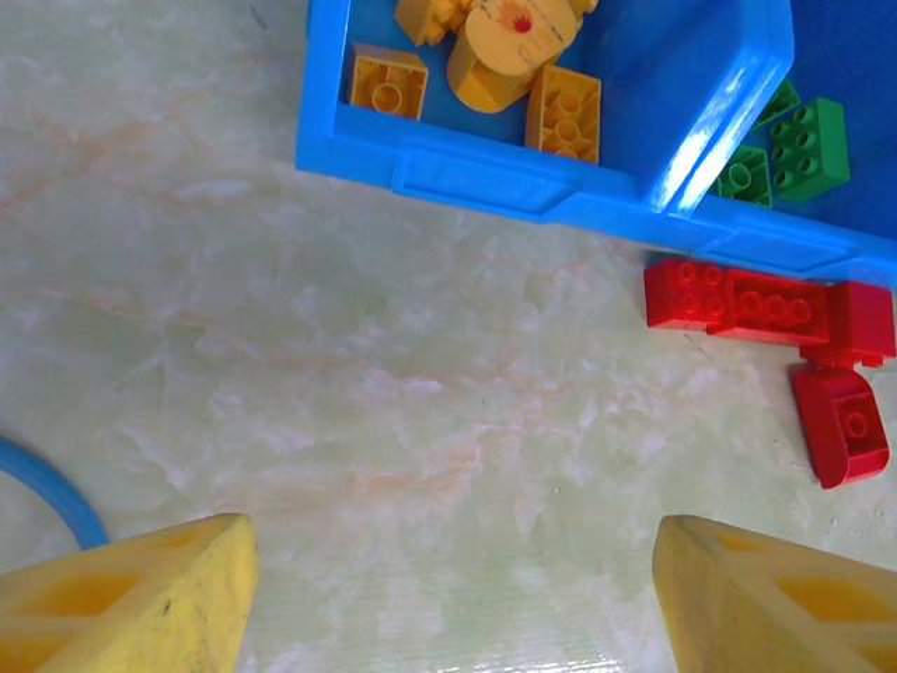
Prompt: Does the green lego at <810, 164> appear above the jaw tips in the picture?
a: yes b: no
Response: a

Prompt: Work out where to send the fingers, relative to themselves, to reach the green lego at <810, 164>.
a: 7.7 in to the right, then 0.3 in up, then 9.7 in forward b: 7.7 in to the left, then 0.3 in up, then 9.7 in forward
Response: a

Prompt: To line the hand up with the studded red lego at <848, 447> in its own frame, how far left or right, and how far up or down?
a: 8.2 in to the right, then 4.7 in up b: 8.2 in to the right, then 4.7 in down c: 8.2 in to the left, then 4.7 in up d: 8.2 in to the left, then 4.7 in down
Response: b

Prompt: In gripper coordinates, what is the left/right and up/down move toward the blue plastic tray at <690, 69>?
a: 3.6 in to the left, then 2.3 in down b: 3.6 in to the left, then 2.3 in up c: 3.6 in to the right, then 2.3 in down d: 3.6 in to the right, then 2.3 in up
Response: d

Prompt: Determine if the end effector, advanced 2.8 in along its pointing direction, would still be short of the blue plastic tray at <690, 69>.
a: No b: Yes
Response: b

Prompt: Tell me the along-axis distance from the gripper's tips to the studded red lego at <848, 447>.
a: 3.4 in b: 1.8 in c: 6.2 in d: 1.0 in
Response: c

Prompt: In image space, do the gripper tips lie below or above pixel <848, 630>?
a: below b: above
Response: b

